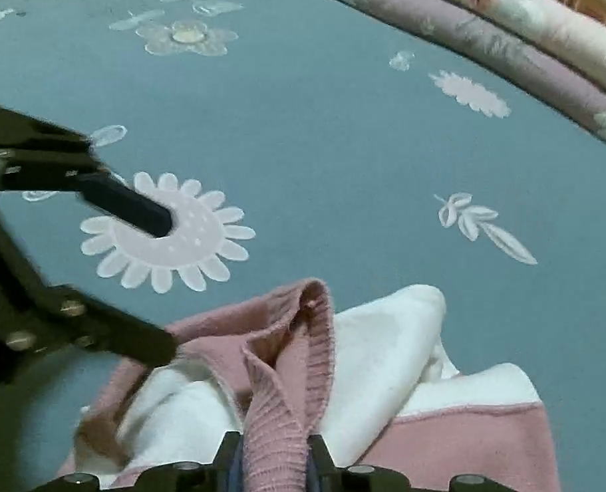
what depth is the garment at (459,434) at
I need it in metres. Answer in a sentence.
Seen from the camera, the garment at (459,434) lies at a depth of 0.225 metres.
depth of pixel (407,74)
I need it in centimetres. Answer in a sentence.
The z-distance from the camera to pixel (407,74) is 79.8 centimetres.
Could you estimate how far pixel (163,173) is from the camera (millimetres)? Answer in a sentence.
Pixel (163,173) is at a depth of 457 millimetres.
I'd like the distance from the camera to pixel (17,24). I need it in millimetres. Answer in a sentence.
Pixel (17,24) sits 766 millimetres from the camera.
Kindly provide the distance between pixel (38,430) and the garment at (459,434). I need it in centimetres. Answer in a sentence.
A straight line from pixel (38,430) to the garment at (459,434) would be 24.0 centimetres long.
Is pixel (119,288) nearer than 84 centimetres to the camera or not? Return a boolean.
true
